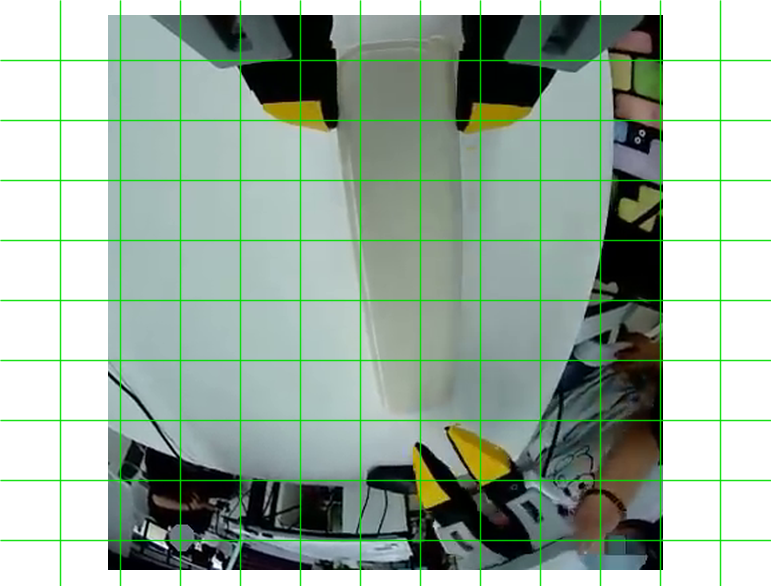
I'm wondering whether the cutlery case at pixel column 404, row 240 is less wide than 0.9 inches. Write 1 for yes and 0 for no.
0

